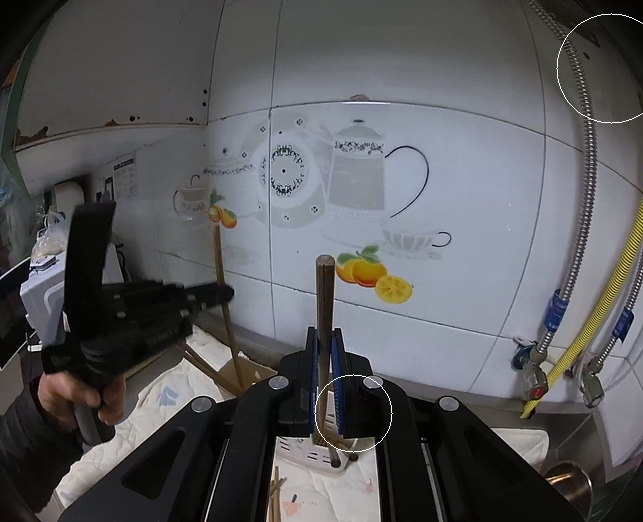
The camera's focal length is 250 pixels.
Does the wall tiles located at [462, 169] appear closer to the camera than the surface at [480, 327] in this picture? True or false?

True.

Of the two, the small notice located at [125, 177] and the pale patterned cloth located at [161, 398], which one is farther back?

The small notice.

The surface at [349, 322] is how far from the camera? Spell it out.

Three hundred thirty-five millimetres.

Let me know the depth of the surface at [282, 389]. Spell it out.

Seventy-five millimetres.

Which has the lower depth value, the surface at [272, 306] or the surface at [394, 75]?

The surface at [394, 75].

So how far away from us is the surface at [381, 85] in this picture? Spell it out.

Two hundred four millimetres.

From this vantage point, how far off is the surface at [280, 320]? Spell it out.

Three hundred eighty-nine millimetres.

